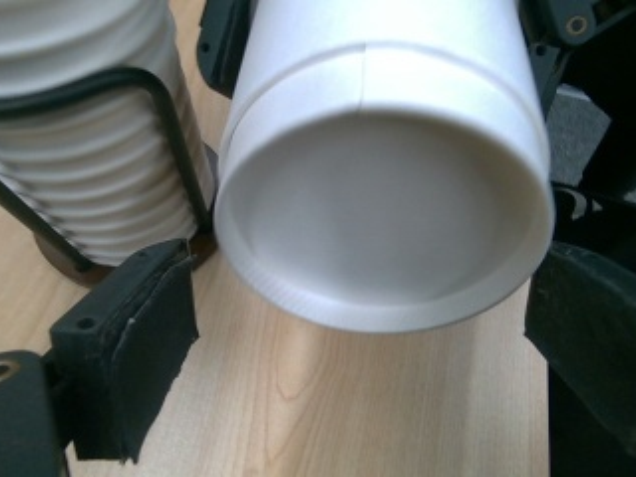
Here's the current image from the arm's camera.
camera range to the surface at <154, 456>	193 millimeters
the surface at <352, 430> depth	204 millimeters
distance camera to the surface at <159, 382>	81 millimeters
